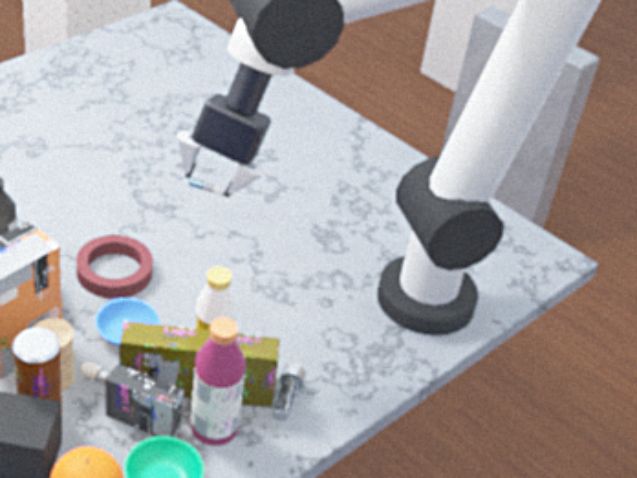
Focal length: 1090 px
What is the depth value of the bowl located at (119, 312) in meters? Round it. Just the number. 1.5
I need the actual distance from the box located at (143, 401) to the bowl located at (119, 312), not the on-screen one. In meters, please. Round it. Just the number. 0.2
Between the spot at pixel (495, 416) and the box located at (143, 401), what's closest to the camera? box located at (143, 401)
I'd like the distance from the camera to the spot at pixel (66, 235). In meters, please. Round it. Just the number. 1.6
